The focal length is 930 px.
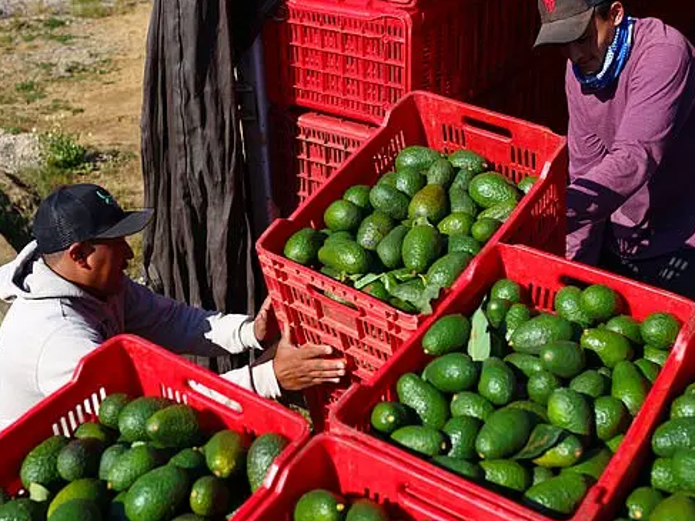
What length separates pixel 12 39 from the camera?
1408 centimetres

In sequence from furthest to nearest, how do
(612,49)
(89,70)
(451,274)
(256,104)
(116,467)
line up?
(89,70) → (256,104) → (612,49) → (451,274) → (116,467)

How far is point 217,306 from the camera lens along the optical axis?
461 centimetres

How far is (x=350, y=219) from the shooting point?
3192 mm

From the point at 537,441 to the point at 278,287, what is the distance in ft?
3.61

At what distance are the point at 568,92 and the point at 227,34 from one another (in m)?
1.46

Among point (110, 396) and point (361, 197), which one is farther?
point (361, 197)

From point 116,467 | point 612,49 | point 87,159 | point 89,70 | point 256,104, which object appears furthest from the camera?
point 89,70

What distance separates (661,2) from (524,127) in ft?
10.9

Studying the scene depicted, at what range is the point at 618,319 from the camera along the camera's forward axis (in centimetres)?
272

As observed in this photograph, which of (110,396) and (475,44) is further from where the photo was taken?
(475,44)

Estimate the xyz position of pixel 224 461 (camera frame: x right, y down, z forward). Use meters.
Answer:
(-0.32, 0.52, 2.40)

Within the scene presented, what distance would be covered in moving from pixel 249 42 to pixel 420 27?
792 mm

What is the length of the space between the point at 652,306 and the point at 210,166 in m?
2.18

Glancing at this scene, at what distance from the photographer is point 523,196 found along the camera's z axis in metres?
3.24

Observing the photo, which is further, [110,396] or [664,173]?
[664,173]

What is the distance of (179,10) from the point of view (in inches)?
155

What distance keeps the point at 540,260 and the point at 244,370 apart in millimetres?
1141

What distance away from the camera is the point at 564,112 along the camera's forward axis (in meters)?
5.40

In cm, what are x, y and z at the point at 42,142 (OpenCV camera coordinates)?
(-309, -120, 939)

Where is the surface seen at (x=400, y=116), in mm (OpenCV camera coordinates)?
(205, -559, 3596)

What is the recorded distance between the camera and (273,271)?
305cm

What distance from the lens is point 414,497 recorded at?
2203 mm
